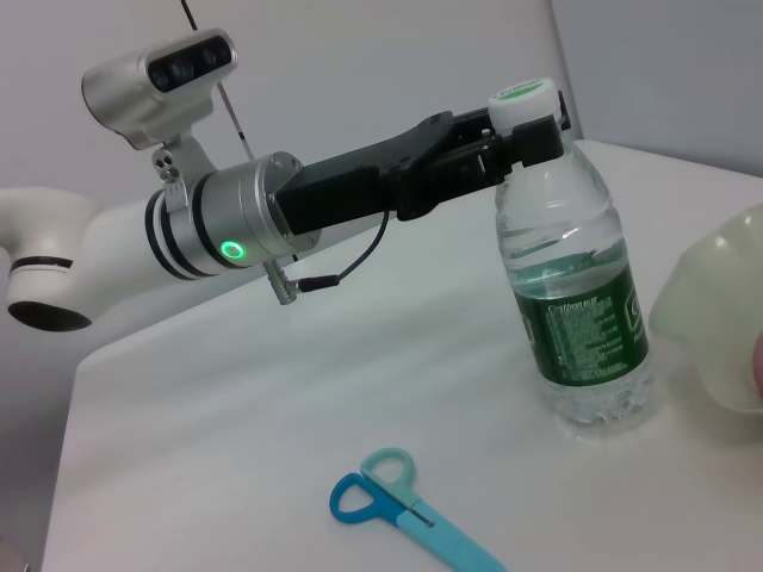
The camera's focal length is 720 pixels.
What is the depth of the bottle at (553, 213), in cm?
36.2
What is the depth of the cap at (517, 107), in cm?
32.0
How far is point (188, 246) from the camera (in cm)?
41.0
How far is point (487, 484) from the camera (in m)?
0.371
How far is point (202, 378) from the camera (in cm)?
58.6
